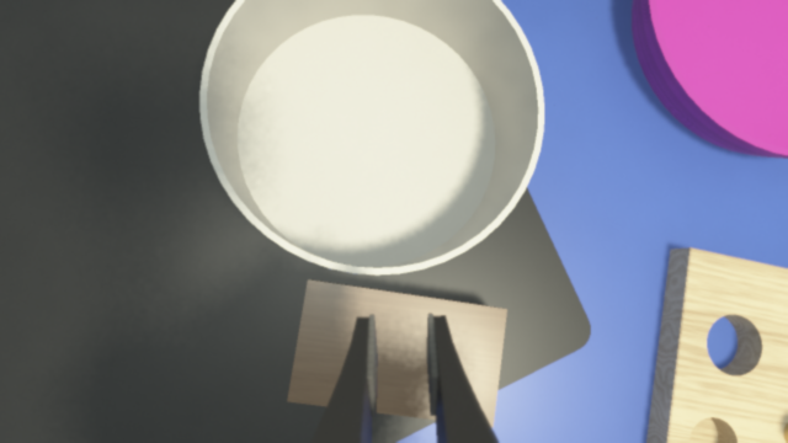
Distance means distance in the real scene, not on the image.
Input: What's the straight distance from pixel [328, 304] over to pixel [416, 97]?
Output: 9.9 centimeters
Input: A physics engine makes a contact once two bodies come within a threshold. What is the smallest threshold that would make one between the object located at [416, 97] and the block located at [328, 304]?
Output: 0.5 centimeters
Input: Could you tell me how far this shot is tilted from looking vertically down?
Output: 9°
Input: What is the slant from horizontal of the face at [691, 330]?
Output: 0°
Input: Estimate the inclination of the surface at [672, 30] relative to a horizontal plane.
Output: 0°
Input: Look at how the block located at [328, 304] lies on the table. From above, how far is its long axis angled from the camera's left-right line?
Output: 8°
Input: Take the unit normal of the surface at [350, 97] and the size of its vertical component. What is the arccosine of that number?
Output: 0°
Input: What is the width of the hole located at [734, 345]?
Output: 2.6 centimeters
